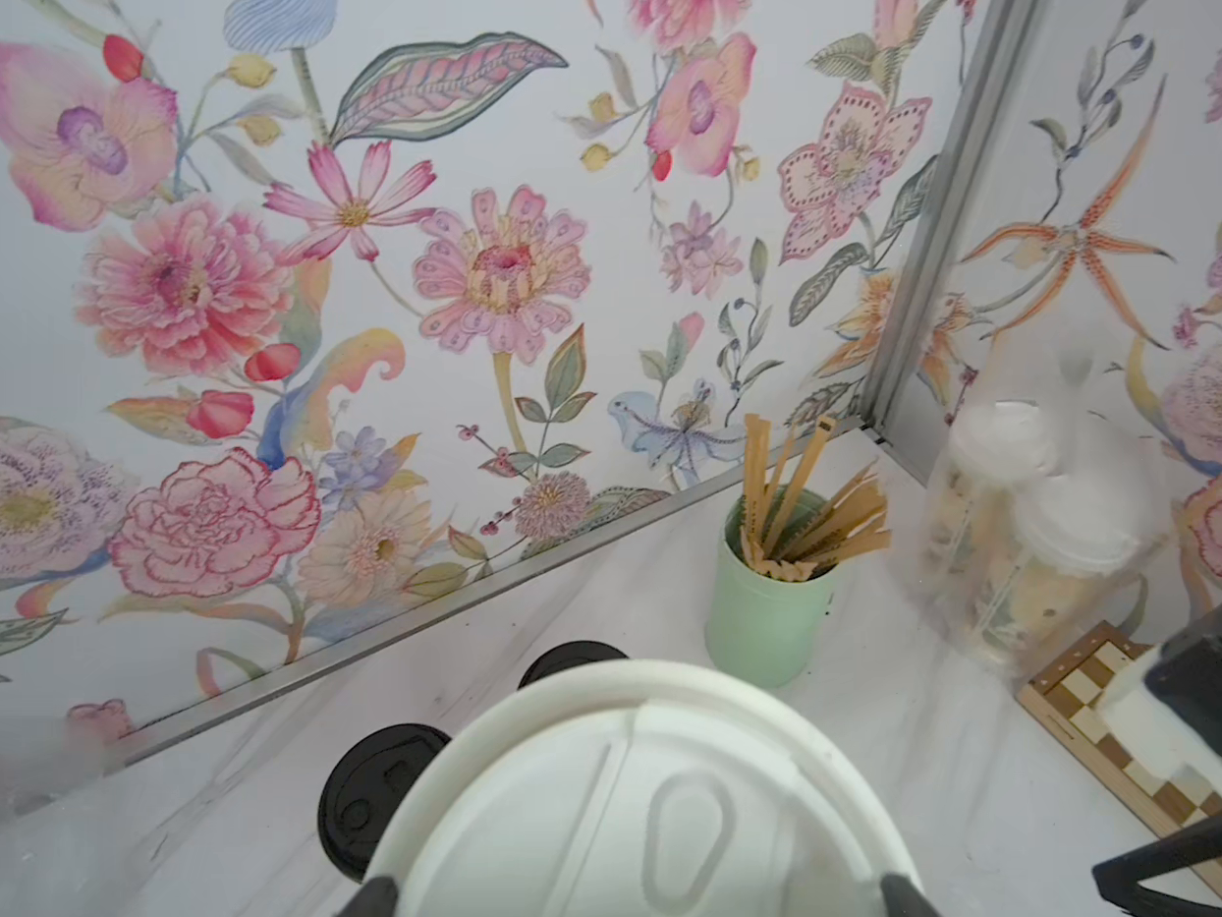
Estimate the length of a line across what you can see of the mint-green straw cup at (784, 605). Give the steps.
Actual size ≈ 9.4 cm
Endpoints: (716, 580), (822, 619)
Size in pixels = √((822 − 716)² + (619 − 580)²) = 113 px
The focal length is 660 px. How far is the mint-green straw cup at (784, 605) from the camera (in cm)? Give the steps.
Depth = focal length × actual size ÷ size in pixels = 660 × 9.4 ÷ 113 = 54.9 cm
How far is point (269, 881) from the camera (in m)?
0.519
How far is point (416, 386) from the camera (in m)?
0.553
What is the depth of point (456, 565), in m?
0.705
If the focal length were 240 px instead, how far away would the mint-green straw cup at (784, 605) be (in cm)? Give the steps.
Depth = focal length × actual size ÷ size in pixels = 240 × 9.4 ÷ 113 = 20.0 cm
